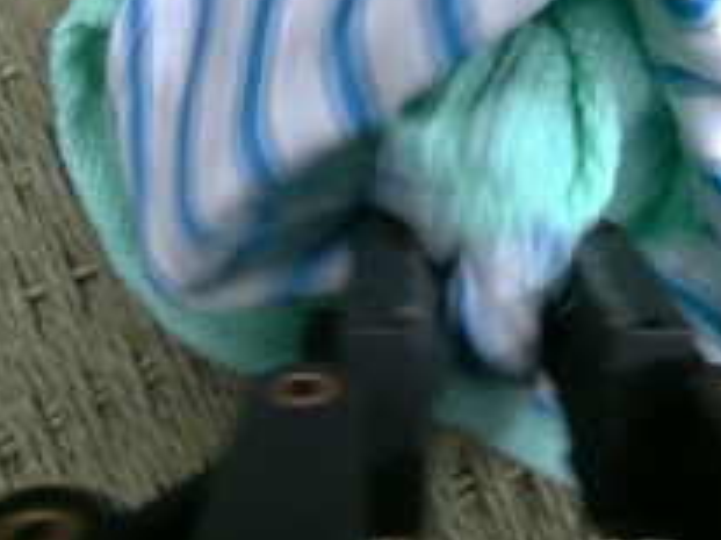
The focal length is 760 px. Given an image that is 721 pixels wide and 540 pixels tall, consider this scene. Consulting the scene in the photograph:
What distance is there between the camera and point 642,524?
7.9cm

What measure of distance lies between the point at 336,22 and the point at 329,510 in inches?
2.04

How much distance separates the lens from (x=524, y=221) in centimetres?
8.6

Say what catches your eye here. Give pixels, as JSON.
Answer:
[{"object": "cloth", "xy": [447, 67]}]

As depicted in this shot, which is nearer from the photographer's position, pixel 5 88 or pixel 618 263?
pixel 618 263

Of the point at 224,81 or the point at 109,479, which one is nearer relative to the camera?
the point at 224,81

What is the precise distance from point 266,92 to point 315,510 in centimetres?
4.9

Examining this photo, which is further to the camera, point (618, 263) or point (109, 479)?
point (109, 479)

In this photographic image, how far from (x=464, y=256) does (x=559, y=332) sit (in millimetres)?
15

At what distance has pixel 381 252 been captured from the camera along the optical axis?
9.0 centimetres

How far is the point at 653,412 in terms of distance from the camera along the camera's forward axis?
0.246 ft

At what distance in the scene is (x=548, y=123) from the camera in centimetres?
8.5

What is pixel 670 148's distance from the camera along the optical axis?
95mm

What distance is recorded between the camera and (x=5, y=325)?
16.6cm

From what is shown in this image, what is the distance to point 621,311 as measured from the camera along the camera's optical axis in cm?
7.7

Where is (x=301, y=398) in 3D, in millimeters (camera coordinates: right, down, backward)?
(-5, 12, -71)

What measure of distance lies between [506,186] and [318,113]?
0.023 meters

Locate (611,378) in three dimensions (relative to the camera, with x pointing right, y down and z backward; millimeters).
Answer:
(25, 11, -74)
